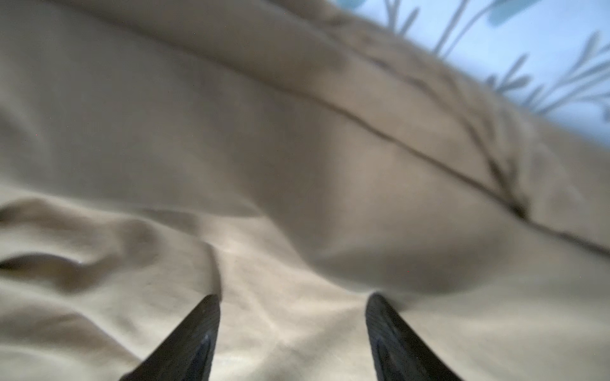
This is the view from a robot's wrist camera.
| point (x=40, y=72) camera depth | 6.2 cm |
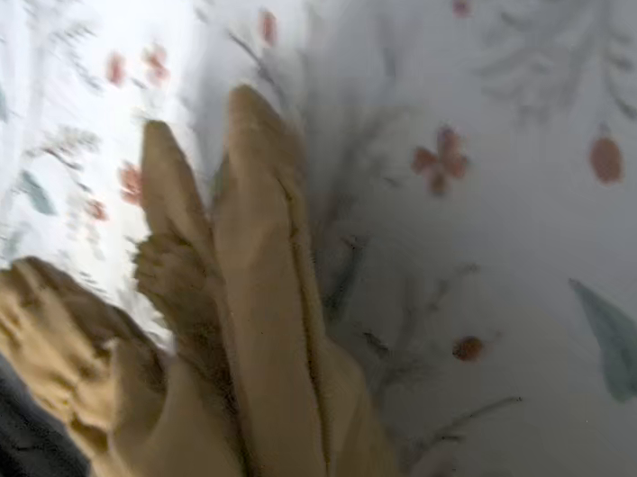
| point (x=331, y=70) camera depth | 16.7 cm |
